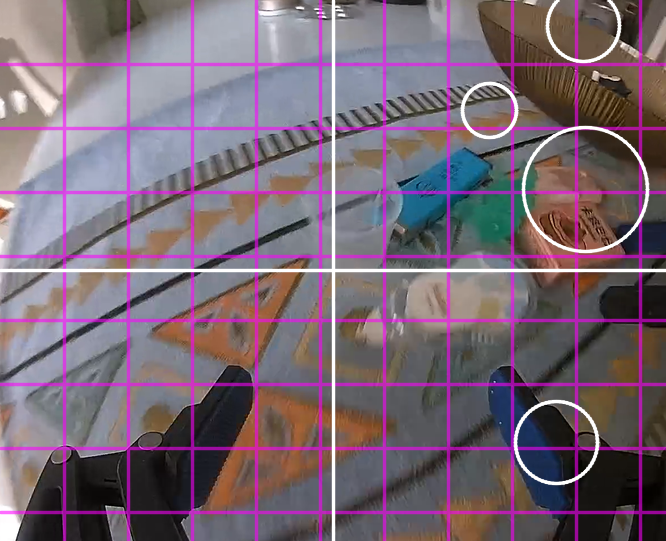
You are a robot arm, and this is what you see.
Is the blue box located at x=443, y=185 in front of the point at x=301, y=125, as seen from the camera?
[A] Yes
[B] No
A
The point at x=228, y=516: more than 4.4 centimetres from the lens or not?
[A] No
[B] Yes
B
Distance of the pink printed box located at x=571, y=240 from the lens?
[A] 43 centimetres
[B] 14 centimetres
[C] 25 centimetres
B
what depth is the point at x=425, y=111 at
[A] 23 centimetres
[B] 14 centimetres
A
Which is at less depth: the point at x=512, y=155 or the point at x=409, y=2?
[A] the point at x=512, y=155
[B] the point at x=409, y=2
A
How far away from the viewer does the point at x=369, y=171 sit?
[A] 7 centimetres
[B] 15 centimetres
B
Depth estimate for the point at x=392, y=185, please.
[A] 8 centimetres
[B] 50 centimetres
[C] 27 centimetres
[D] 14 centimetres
D
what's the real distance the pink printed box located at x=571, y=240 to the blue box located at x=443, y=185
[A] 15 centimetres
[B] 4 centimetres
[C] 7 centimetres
C
